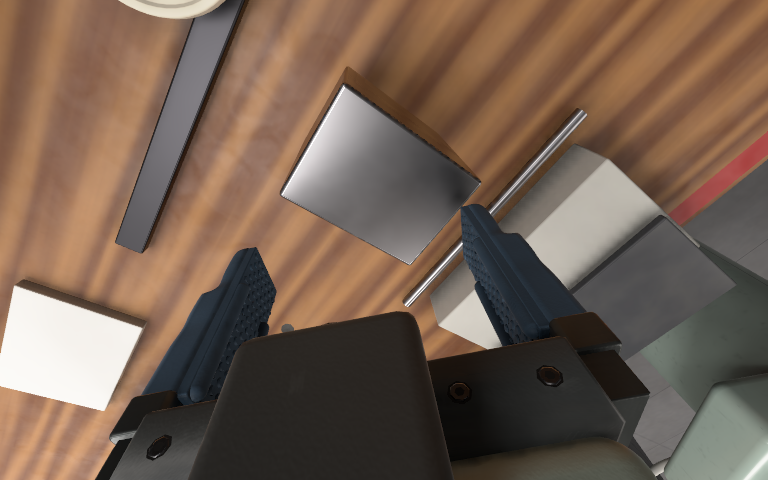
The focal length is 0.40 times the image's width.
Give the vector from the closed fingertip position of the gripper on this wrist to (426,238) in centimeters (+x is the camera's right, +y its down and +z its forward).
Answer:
(3.2, -0.6, 1.6)

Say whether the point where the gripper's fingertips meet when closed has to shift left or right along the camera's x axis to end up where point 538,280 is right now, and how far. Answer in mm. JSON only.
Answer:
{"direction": "right", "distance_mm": 57}

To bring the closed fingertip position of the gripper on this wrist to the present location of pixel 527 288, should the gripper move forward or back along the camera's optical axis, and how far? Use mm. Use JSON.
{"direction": "back", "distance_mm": 60}

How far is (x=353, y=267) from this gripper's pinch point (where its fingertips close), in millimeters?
209

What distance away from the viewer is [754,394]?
439mm

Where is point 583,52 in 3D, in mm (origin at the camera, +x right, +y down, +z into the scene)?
(165, -155, 270)

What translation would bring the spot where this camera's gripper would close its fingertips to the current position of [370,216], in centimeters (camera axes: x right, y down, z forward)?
(0.3, -1.7, 0.7)

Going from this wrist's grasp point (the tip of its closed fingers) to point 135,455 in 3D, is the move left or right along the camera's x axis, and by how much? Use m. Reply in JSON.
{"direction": "left", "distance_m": 0.040}

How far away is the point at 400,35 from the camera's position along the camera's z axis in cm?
25.4

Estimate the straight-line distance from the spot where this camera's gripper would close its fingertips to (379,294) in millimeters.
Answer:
237

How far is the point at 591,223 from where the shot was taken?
0.980ft

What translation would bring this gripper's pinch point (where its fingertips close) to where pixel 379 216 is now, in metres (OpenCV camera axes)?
(0.007, -0.017, 0.007)

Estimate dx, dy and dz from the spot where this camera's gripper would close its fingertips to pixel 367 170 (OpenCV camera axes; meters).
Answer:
(0.002, -0.038, -0.006)

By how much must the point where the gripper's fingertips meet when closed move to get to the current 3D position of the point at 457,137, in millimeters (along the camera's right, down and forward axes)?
(77, -99, 140)

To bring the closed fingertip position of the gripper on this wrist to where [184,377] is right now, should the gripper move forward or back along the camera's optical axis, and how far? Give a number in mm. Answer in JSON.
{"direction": "back", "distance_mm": 65}

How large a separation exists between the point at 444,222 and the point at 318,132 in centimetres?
7.6

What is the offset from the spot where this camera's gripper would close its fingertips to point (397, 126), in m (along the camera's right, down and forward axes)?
(0.016, -0.055, -0.015)

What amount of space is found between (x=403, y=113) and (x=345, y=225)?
0.076 metres

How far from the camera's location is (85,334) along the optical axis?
1.204 ft
